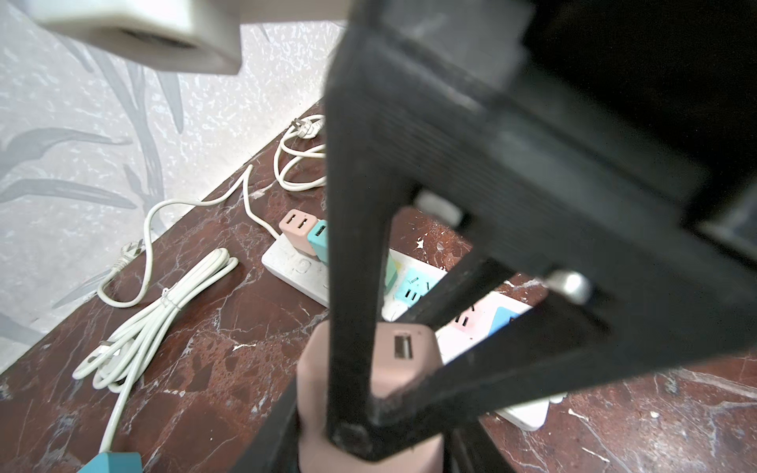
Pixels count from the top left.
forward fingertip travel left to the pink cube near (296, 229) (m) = 0.18
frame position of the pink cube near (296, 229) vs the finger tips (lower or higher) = higher
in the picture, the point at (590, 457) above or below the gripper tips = below
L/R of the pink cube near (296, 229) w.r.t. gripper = left
